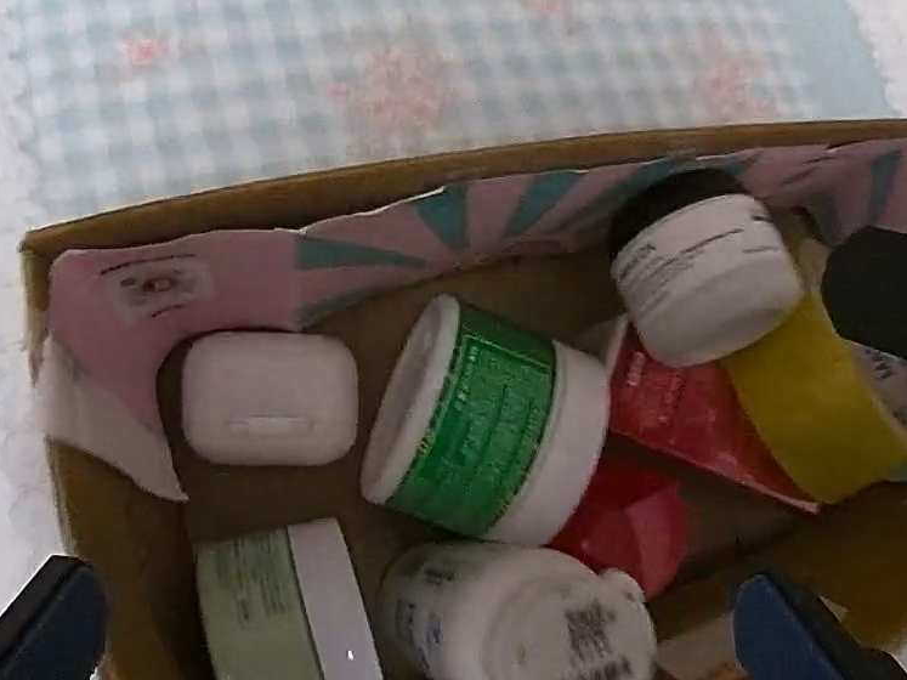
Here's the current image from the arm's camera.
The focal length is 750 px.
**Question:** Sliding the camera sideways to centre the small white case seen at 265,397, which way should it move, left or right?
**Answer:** left

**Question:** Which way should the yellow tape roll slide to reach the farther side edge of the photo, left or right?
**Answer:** left

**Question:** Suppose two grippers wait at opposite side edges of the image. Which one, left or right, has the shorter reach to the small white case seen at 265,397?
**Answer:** left

